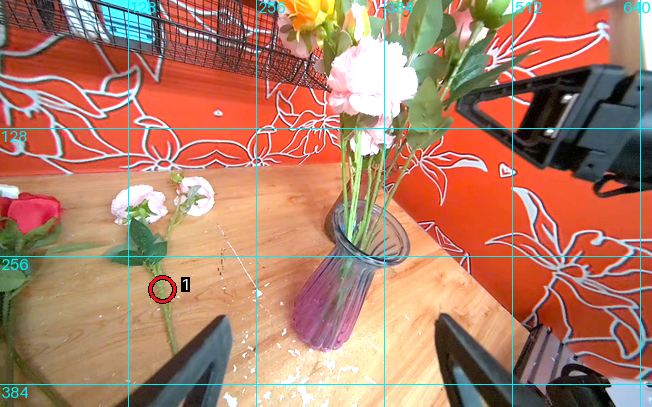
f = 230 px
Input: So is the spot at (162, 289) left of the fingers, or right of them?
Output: Left
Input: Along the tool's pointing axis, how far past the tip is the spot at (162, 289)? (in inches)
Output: Roughly 7.4 inches
